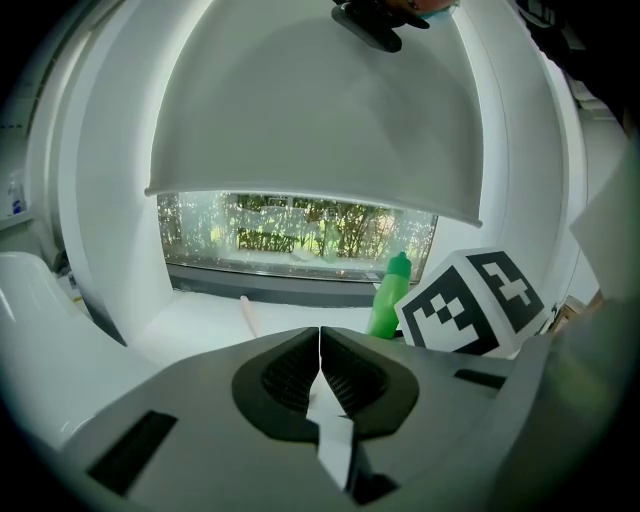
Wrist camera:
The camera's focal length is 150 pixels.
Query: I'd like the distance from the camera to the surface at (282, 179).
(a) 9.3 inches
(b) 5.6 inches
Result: a
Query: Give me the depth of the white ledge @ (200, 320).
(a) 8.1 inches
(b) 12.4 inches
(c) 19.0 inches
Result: b
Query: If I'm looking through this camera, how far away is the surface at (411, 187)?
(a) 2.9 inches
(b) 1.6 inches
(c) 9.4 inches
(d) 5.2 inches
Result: c
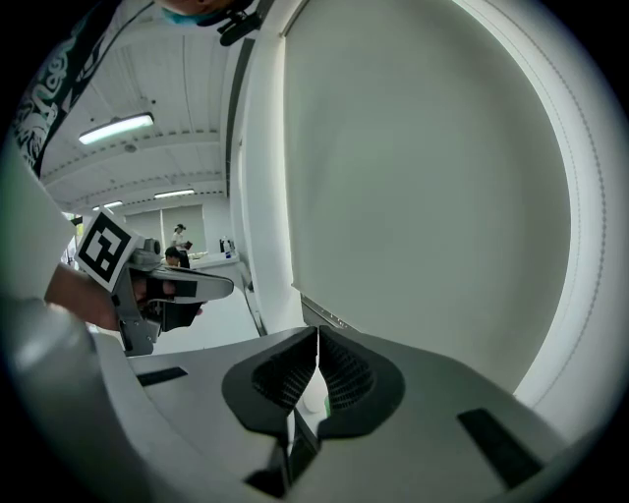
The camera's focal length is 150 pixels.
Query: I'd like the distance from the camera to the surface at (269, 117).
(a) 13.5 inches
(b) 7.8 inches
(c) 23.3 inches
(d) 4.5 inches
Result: c
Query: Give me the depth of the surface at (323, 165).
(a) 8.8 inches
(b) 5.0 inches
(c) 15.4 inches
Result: c
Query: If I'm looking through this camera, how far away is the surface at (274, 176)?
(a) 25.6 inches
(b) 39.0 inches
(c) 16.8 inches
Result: a
